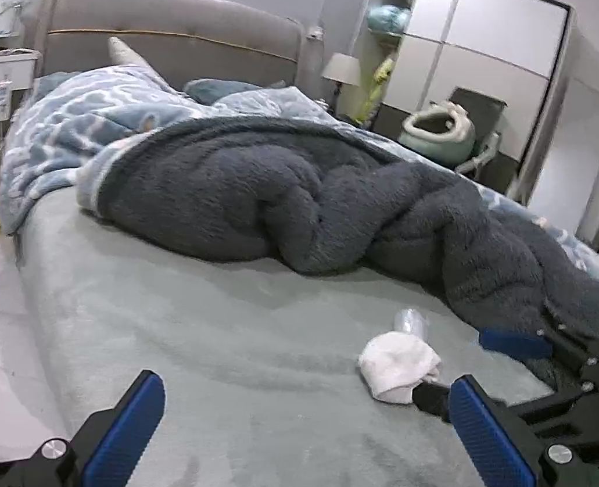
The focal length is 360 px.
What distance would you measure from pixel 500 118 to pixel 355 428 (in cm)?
206.2

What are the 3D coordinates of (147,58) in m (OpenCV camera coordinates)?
(-0.687, -0.859, 1.371)

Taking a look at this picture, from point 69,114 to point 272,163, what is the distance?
632 mm

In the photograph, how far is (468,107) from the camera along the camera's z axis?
1.882m

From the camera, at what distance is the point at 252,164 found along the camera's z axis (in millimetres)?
390

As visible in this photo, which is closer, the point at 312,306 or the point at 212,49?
the point at 312,306

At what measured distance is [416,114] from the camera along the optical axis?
1948 mm

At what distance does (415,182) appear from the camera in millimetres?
484

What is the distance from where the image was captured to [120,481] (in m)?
0.069

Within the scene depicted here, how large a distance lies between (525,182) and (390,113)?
1.055 metres

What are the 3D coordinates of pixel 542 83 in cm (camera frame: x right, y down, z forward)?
(141.8, -98.3, 159.8)

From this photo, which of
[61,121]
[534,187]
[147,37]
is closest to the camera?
[61,121]

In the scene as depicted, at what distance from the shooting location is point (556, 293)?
37.1 cm

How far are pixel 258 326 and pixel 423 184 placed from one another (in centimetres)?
31.1

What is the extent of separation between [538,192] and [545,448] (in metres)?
2.607

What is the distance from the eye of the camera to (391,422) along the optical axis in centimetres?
26.7

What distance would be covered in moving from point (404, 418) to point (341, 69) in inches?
95.41

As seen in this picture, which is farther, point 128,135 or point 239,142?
point 128,135

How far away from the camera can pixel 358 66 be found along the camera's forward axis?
7.517 feet

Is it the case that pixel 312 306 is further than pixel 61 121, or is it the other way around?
pixel 61 121

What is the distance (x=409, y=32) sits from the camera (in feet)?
7.087

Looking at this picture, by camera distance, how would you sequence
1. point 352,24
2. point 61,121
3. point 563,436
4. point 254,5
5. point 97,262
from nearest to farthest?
1. point 563,436
2. point 97,262
3. point 61,121
4. point 254,5
5. point 352,24

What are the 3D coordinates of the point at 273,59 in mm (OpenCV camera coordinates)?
(-153, -1077, 1886)
